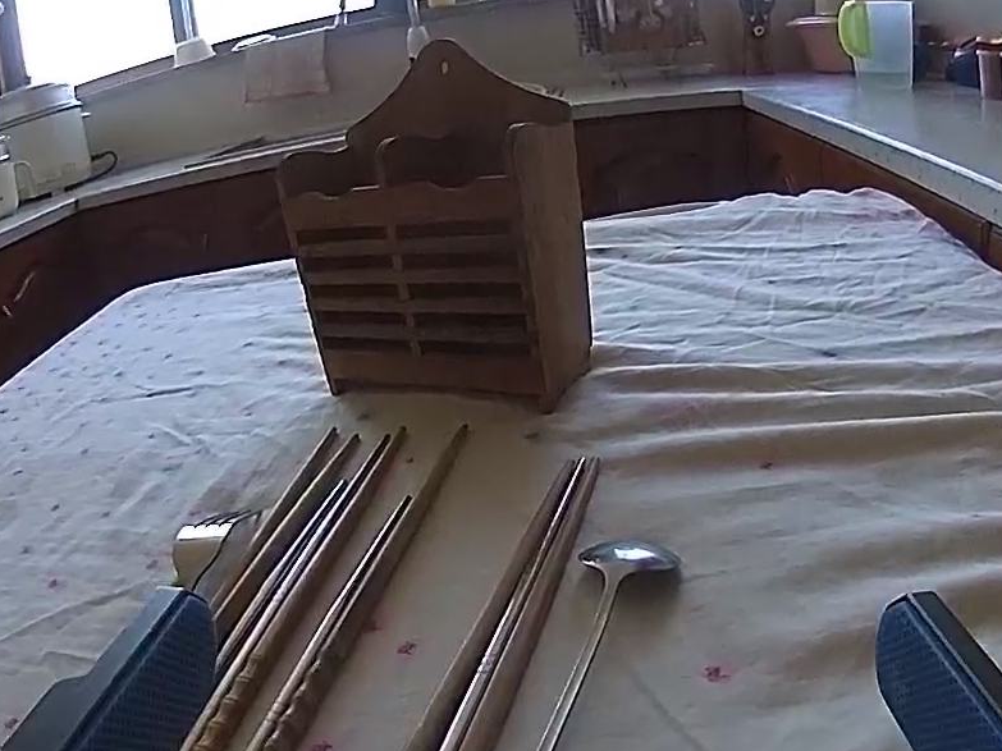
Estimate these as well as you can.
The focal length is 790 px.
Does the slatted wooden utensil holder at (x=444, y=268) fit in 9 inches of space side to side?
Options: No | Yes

Yes

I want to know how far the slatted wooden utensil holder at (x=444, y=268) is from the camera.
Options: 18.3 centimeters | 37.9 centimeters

37.9 centimeters

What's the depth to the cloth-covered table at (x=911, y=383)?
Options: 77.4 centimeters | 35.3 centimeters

35.3 centimeters

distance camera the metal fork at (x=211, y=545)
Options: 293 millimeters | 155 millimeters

293 millimeters

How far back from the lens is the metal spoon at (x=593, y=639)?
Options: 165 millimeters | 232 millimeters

232 millimeters

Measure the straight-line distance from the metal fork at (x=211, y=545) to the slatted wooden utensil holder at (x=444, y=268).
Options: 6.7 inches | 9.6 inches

6.7 inches

